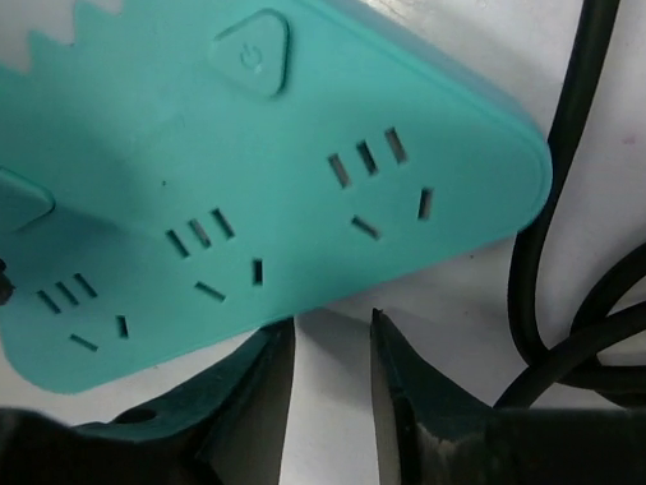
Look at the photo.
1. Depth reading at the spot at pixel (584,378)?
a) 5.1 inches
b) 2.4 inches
a
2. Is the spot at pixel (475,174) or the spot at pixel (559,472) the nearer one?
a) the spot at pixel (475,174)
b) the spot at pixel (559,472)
b
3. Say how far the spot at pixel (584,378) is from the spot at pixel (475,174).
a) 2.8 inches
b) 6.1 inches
a
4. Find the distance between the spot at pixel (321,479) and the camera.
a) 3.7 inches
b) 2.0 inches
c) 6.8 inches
c
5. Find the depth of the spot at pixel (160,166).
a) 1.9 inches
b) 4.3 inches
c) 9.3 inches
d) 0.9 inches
b
